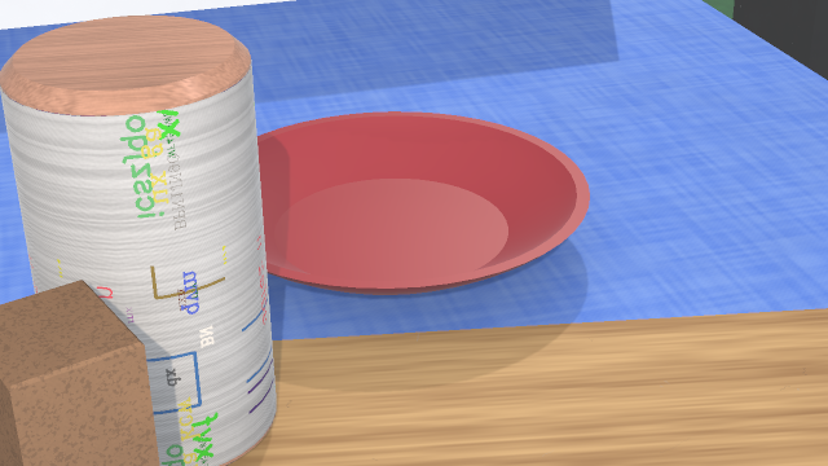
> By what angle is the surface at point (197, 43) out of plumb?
90°
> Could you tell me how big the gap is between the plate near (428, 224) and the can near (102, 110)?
3.0 cm
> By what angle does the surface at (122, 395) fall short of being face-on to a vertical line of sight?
90°
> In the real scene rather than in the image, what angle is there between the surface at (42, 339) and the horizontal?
0°
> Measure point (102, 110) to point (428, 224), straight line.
21.1 cm
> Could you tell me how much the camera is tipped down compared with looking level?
28°
